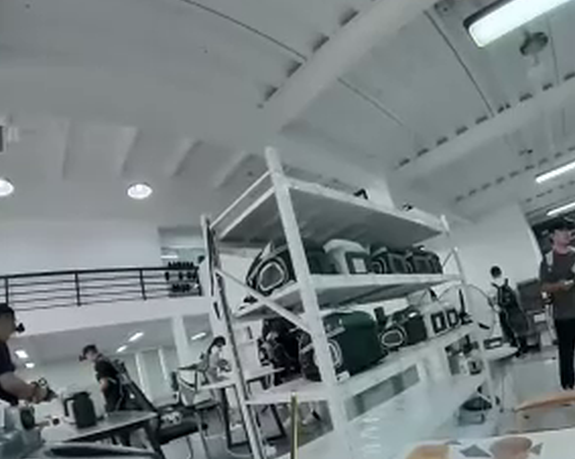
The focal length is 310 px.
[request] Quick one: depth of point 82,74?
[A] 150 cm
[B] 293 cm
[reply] A
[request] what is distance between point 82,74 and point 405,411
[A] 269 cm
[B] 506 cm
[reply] A
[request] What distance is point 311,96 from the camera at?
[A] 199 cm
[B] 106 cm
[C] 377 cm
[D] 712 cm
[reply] A
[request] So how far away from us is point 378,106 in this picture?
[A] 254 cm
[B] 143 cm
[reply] A
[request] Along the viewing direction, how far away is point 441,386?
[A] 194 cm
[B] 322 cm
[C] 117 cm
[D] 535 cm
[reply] A
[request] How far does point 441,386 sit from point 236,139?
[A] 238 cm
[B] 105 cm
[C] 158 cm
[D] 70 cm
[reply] A
